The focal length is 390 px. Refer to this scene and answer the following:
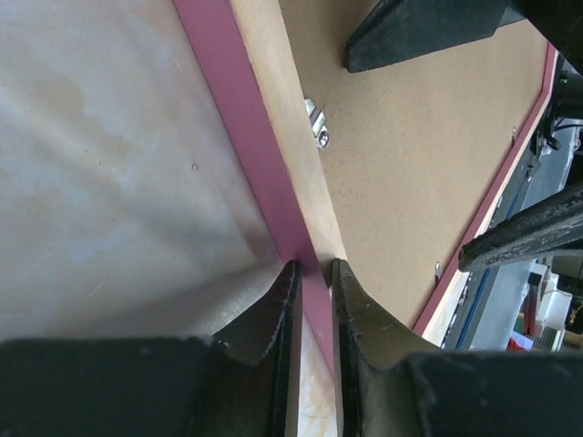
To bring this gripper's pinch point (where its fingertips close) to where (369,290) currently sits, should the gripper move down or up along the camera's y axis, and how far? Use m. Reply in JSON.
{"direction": "down", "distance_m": 0.019}

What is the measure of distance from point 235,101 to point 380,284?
145 millimetres

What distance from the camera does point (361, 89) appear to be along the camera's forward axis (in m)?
0.16

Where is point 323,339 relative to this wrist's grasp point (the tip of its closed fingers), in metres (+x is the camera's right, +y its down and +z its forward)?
(0.006, 0.038, 0.036)

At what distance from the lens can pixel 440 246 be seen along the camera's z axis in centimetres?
28.3

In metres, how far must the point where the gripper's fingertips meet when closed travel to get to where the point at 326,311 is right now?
0.02

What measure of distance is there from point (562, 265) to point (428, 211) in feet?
15.76

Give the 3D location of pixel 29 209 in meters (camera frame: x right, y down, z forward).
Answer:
(-0.054, -0.002, 0.085)

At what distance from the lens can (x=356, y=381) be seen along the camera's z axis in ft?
0.21

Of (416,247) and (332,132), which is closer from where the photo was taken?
(332,132)

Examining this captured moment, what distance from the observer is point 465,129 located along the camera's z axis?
27.6 centimetres

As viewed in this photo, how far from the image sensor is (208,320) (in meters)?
0.13

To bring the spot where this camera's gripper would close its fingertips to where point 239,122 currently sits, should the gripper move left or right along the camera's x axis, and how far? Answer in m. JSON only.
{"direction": "left", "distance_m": 0.024}

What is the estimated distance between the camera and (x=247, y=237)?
0.451ft

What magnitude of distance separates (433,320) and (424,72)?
17.8 centimetres

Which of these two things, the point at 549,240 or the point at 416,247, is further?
the point at 416,247

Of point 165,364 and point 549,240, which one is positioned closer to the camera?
point 165,364

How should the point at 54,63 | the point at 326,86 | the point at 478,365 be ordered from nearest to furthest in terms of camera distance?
the point at 478,365 → the point at 54,63 → the point at 326,86

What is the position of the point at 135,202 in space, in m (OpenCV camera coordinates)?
(-0.039, -0.004, 0.102)

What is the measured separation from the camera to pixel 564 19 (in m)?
0.13

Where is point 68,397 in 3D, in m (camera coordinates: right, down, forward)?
(-0.018, 0.014, 0.032)

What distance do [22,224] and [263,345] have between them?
0.185 feet

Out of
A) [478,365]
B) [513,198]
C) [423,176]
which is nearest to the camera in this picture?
[478,365]

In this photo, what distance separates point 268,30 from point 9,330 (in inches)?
3.51

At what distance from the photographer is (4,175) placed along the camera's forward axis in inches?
3.15

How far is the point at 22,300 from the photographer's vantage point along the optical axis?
0.289ft
